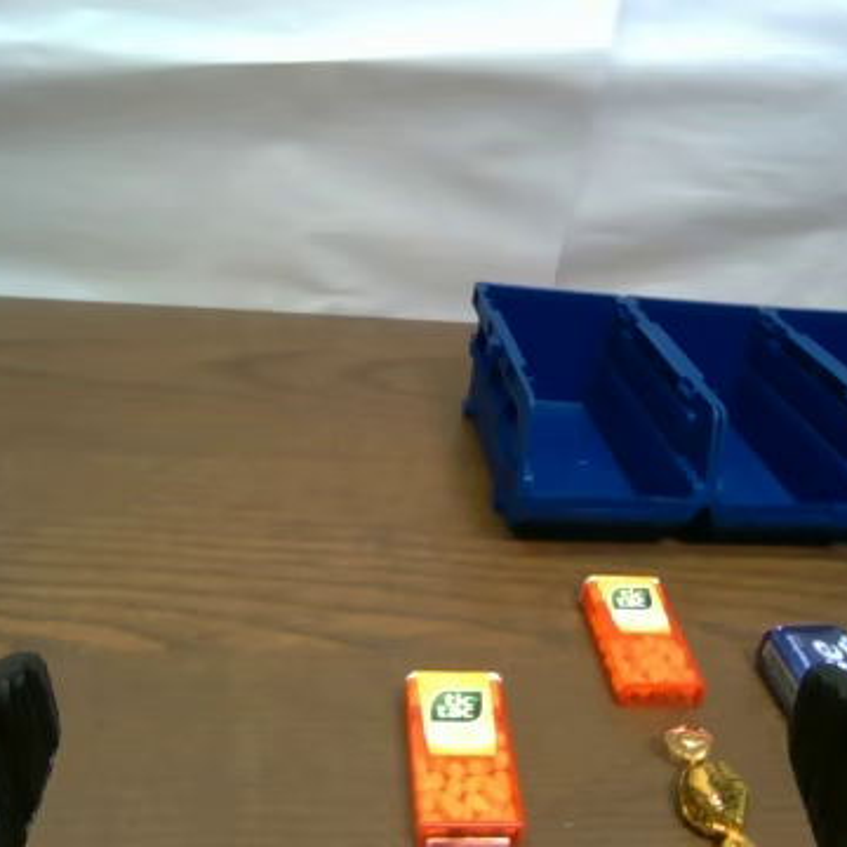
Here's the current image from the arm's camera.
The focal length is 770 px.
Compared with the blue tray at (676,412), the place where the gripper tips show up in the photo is lower.
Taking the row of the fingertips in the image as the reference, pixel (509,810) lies below it.
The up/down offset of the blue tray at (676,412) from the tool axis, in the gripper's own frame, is 10.0 cm down.
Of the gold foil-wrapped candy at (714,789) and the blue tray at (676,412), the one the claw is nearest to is the gold foil-wrapped candy.
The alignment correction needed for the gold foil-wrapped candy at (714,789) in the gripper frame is 10.2 cm to the right and 16.3 cm down.
